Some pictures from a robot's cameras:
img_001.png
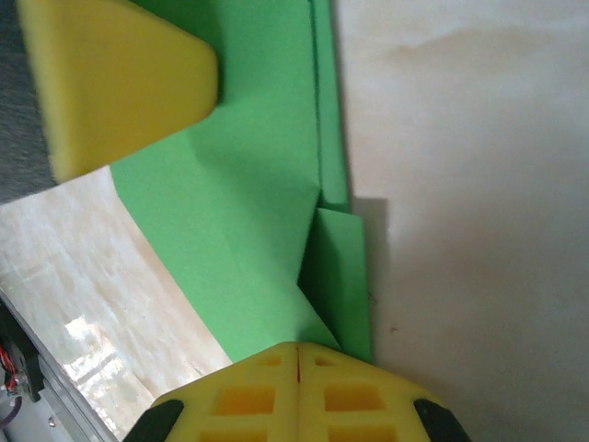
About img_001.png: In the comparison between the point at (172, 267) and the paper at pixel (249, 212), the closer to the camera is the paper at pixel (249, 212).
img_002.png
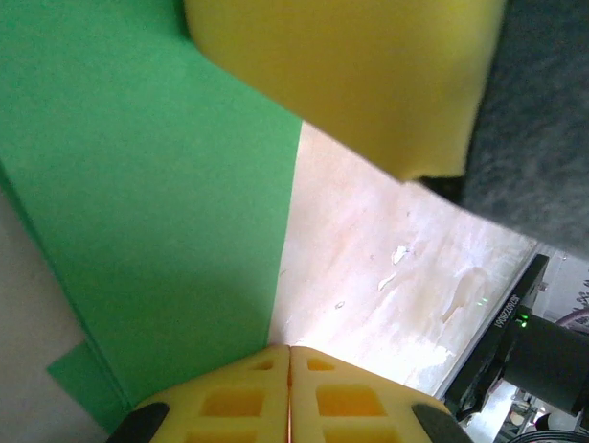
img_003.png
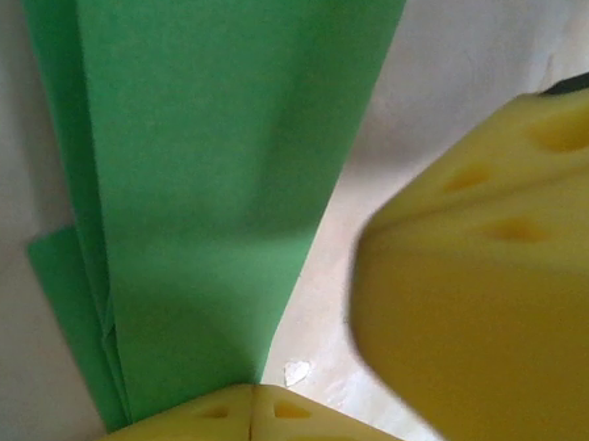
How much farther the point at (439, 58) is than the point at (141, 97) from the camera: 4.8cm.
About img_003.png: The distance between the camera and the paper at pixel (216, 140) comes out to 6.4cm.
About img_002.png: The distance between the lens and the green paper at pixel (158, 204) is 5.5cm.
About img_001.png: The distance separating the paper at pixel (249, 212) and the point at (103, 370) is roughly 17.7cm.
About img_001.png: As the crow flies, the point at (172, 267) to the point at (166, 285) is 1.3cm.
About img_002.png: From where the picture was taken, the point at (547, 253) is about 40.4cm away.
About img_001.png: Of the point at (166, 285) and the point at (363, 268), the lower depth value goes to the point at (363, 268).
